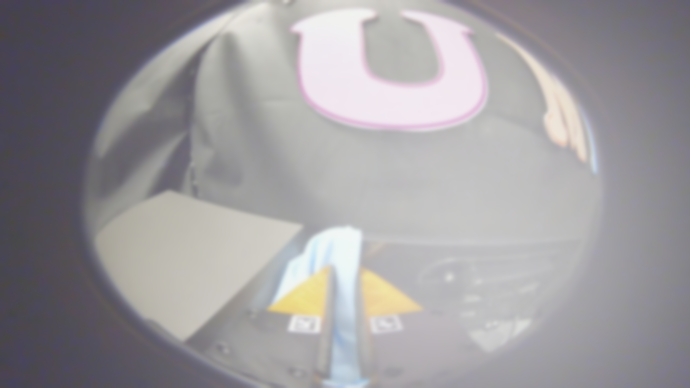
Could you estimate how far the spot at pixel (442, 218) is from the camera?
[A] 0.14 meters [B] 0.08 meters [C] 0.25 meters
C
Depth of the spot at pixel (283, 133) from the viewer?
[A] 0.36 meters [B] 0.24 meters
B
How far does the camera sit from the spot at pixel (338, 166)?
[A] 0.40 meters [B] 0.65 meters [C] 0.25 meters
C
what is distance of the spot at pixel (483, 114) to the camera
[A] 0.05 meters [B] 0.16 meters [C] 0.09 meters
B
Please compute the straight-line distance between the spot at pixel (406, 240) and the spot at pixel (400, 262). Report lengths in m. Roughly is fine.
0.02 meters
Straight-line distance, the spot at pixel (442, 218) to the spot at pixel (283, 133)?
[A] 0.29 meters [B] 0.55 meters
A
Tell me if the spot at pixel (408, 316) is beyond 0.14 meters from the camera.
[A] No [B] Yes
A
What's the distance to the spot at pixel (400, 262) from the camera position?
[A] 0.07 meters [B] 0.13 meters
B
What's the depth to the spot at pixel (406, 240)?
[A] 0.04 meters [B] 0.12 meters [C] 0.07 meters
B
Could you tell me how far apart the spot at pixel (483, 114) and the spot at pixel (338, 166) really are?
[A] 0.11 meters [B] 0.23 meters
B
